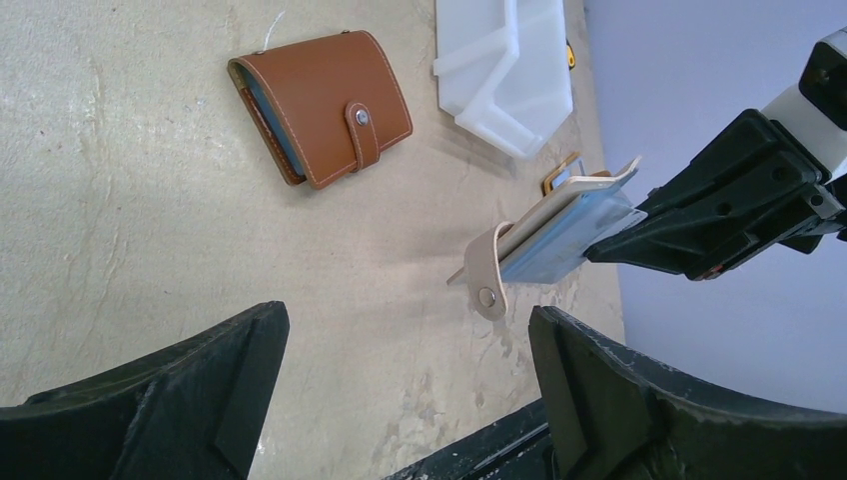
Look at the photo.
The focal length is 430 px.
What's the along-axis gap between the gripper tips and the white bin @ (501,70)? Around 23.2 centimetres to go.
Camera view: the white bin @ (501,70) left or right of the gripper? Right, that's it.
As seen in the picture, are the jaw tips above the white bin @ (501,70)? No.
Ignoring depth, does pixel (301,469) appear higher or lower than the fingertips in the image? Pixel (301,469) is lower in the image.
